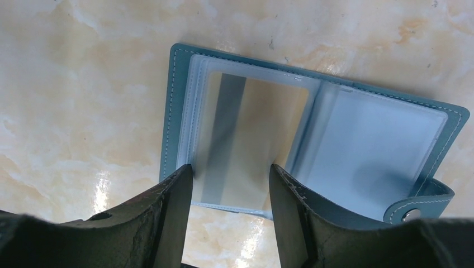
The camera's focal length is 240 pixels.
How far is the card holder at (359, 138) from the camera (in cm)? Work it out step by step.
Physical span ~ 15.8 cm
Opposite edges: (165, 119), (433, 172)
Span in pixels = sqrt((433 - 165)**2 + (172 - 119)**2) = 273 px
Depth = focal length * physical span / span in pixels = 240 * 15.8 / 273 = 13.9 cm
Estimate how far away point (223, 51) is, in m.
0.13
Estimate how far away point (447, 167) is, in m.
0.15
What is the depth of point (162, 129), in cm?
15.2
